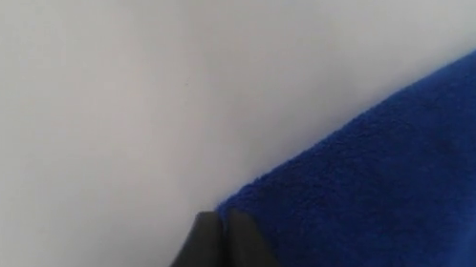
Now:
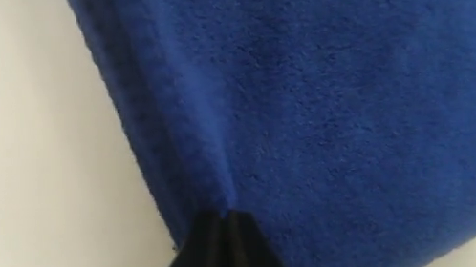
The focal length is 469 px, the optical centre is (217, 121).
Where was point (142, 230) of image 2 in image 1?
out of view
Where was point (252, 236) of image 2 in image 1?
on the gripper
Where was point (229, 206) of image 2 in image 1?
moved
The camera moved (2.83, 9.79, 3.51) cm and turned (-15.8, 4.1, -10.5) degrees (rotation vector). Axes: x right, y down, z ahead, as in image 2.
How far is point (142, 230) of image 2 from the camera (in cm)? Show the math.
Match in image 1: out of view, so can't triangulate
Depth ≈ 14.5 cm
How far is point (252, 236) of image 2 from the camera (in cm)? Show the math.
Match in image 1: it moves with the camera, so can't triangulate
Depth ≈ 10.0 cm
